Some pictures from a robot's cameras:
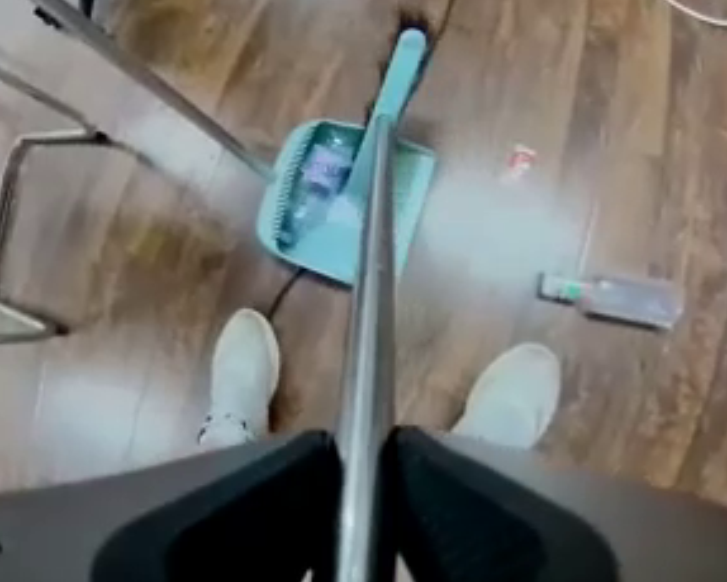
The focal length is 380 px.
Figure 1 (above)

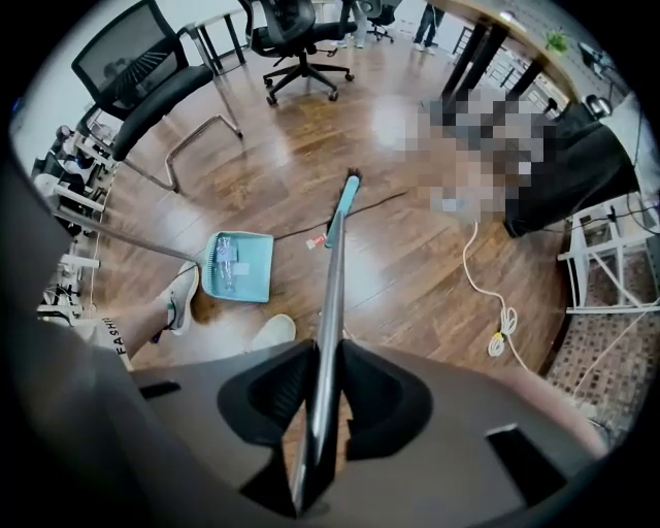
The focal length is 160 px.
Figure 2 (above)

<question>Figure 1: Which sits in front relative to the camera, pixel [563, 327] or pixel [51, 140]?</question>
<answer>pixel [563, 327]</answer>
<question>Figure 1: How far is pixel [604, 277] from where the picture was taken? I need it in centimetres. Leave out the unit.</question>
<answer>53.7</answer>
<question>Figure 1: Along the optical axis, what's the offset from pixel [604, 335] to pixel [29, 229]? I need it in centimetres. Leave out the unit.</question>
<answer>33.2</answer>
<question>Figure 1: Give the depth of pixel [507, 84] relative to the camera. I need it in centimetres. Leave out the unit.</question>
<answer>57.8</answer>
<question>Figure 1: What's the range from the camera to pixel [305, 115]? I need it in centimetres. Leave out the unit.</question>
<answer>66.7</answer>
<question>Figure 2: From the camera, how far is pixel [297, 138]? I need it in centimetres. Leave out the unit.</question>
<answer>66.1</answer>
